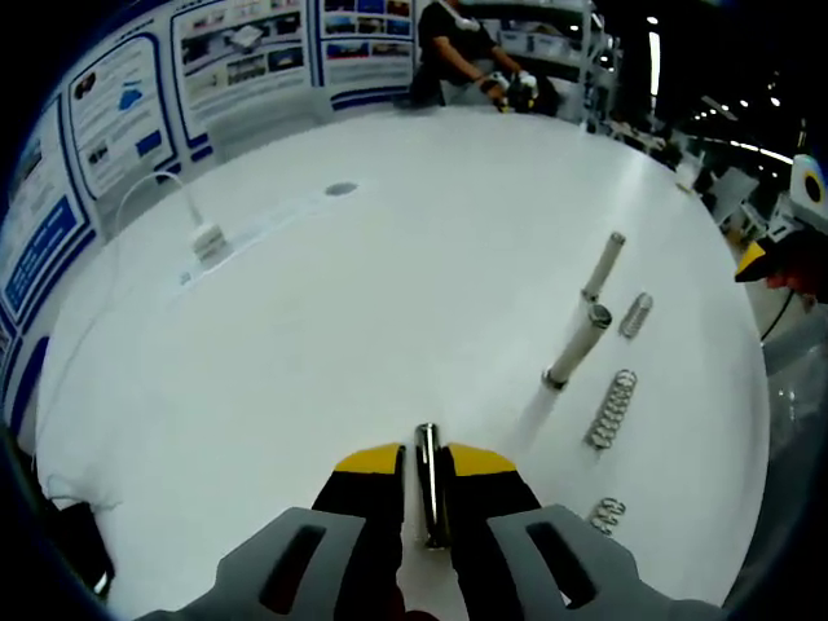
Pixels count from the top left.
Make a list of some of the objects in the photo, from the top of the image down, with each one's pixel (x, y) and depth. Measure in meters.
1. metal cylinder: [616, 241], 0.143 m
2. white power adapter: [207, 241], 0.195 m
3. metal spring: [641, 308], 0.161 m
4. metal cylinder: [598, 318], 0.098 m
5. metal spring: [602, 432], 0.111 m
6. metal cylinder: [427, 434], 0.117 m

